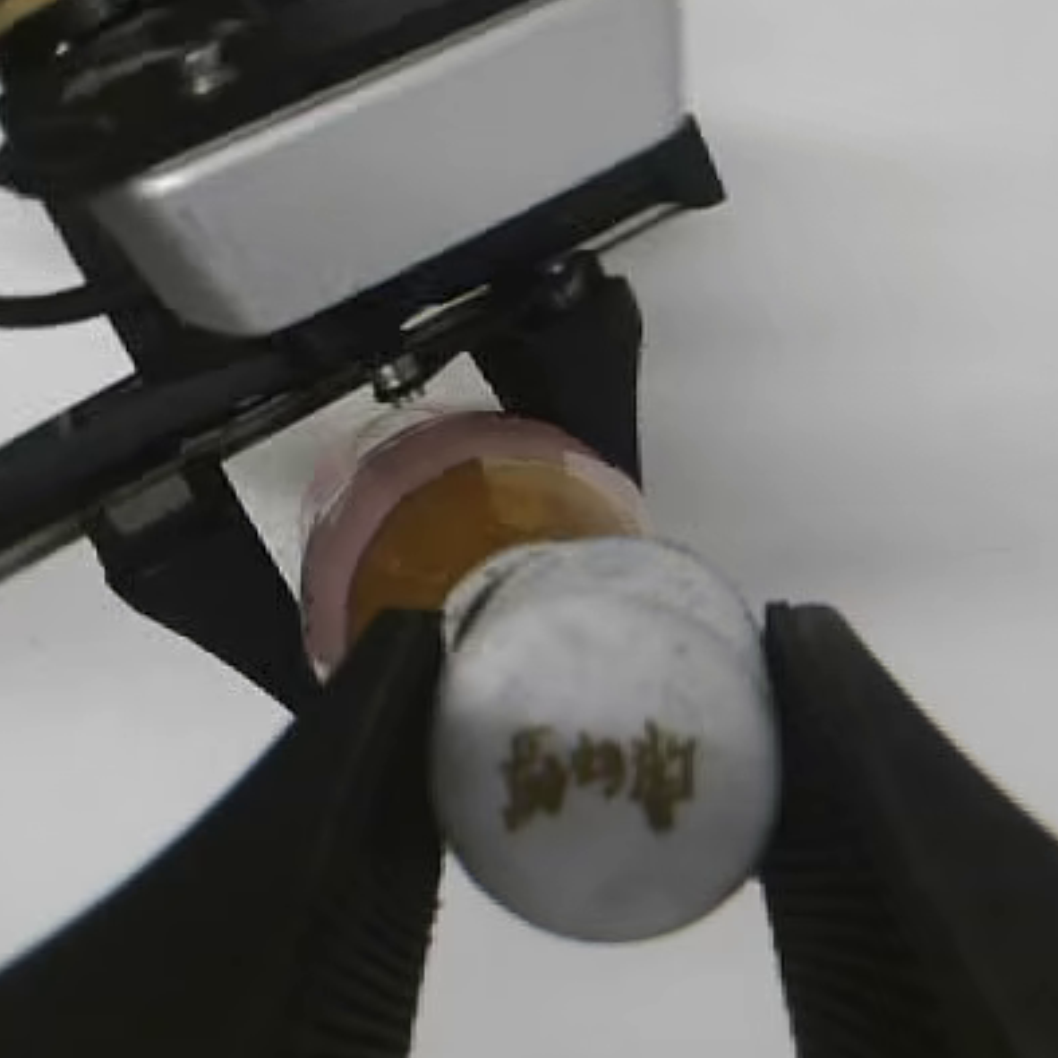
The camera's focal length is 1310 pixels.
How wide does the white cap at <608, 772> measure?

About 2.6 centimetres

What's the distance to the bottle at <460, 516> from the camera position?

About 18.8 centimetres

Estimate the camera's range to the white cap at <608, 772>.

About 9.6 centimetres

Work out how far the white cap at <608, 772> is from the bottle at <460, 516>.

About 9.5 centimetres

